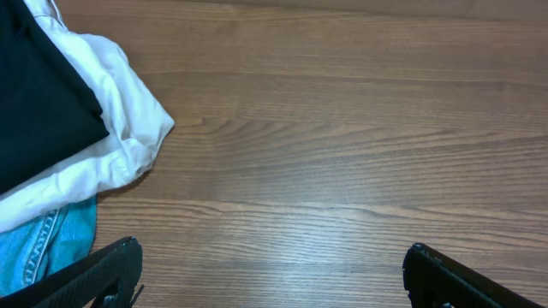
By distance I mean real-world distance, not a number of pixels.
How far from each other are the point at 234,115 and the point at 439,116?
31.4 centimetres

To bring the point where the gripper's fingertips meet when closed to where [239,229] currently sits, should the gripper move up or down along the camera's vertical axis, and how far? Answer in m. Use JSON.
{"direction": "down", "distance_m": 0.058}

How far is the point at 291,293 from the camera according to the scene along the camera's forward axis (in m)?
0.309

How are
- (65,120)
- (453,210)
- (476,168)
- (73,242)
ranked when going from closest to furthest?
(65,120), (73,242), (453,210), (476,168)

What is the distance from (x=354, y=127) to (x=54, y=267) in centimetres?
40.2

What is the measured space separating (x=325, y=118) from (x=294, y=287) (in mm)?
234

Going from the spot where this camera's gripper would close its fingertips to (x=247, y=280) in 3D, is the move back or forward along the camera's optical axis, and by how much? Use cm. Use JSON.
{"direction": "forward", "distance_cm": 21.8}

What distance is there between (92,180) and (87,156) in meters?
0.027

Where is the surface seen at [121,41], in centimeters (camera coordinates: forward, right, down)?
(46.1, -25.7, -18.9)

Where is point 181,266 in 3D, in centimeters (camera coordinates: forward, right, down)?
(31.6, -10.7, 12.8)

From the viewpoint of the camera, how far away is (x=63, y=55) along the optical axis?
309 mm

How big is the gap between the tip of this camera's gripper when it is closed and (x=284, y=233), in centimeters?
25.1

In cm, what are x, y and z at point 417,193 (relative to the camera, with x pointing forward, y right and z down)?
(36.9, 19.0, 5.3)

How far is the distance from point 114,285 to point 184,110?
13.91 inches

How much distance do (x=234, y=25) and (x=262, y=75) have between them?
0.125 m

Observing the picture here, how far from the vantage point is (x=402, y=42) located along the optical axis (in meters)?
0.493

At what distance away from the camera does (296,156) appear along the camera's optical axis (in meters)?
0.384

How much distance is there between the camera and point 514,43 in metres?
0.508

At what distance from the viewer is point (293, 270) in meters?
0.320

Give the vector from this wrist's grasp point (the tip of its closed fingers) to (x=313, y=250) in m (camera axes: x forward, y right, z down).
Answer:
(0.236, 0.047, 0.080)

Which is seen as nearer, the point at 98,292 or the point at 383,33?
the point at 98,292

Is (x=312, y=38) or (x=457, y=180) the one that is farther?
(x=312, y=38)

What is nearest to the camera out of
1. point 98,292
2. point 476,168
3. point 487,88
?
point 98,292

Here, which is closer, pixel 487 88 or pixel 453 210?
pixel 453 210

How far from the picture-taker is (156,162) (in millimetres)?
370

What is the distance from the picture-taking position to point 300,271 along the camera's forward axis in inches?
12.59

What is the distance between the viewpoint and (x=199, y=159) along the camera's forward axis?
37.4 centimetres
